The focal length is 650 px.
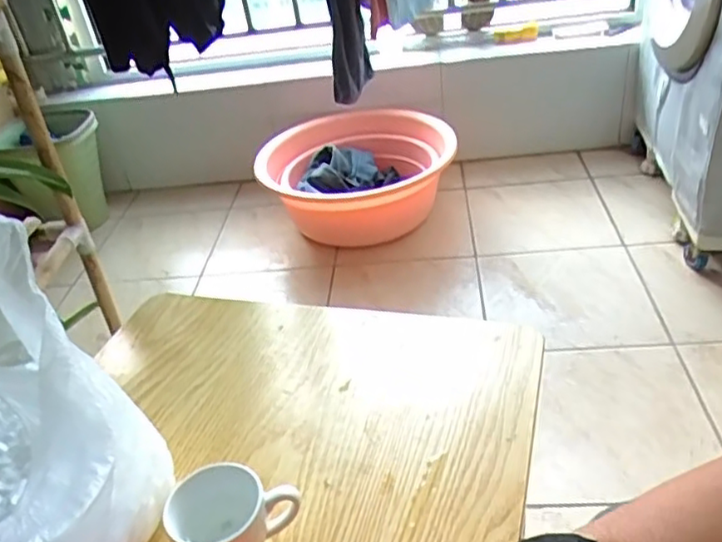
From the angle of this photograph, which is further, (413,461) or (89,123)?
(89,123)

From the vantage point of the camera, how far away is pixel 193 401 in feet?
1.76

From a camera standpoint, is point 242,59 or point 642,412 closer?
point 642,412

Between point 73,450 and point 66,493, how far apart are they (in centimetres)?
2.4

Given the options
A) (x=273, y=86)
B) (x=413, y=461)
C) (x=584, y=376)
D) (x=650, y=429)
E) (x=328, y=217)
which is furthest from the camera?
(x=273, y=86)

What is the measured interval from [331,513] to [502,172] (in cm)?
137.5

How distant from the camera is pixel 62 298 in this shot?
1490 mm

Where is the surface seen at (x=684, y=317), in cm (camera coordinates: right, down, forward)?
(57.2, 8.2, 114.6)

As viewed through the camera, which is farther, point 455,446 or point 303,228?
point 303,228

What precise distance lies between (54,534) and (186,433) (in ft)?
0.68

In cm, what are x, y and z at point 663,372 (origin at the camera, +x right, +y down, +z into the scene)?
(48.8, 16.3, 104.4)

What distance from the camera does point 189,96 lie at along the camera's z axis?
160.1cm

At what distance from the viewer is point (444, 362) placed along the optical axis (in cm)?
53.6

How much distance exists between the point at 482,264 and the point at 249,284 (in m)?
0.49

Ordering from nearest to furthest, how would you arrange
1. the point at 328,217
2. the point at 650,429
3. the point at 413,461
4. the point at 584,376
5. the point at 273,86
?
the point at 413,461, the point at 650,429, the point at 584,376, the point at 328,217, the point at 273,86

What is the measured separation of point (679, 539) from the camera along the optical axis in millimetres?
275

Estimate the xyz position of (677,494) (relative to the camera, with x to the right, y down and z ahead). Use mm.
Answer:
(146, 103, 299)

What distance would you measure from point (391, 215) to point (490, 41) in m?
0.57

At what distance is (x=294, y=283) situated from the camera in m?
1.36

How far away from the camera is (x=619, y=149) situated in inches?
65.21

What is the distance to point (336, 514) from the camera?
428mm

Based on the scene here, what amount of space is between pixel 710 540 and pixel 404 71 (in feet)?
4.81

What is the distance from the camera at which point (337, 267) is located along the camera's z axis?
1.40 meters
